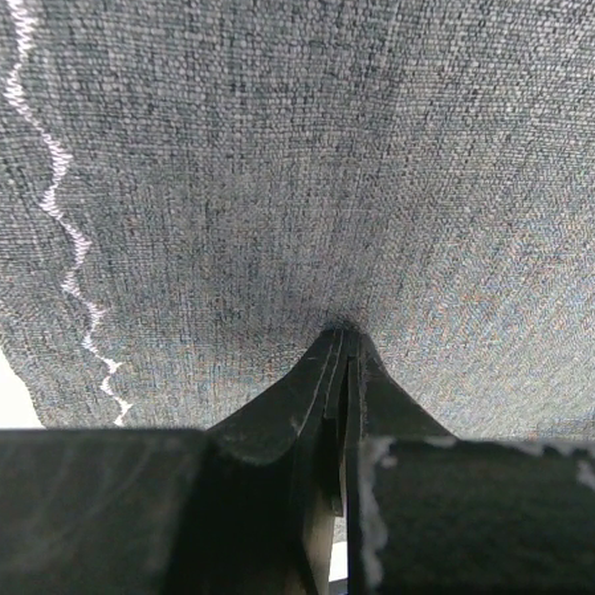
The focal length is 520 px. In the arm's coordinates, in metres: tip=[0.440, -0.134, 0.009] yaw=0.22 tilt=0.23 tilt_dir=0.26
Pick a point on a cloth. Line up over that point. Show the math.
Cloth: at (508, 164)
Spot straight below the gripper: (349, 338)
Error right in the picture ~ 0.034 m
Error up in the picture ~ 0.058 m
Picture right, in the arm's axes = (cos(yaw), sin(yaw)) = (cos(0.22), sin(0.22)) = (0.976, 0.218)
Picture up, in the arm's axes = (-sin(yaw), cos(yaw)) = (-0.218, 0.976)
Move = error right * picture right + error up * picture up = 0.034 * (0.976, 0.218) + 0.058 * (-0.218, 0.976) = (0.021, 0.064) m
Goal = tip + move = (0.440, -0.134) + (0.021, 0.064) = (0.461, -0.070) m
Length of the move = sqrt(0.021**2 + 0.064**2) = 0.067 m
Already lined up (within 0.02 m)? 0.067 >= 0.02, so no
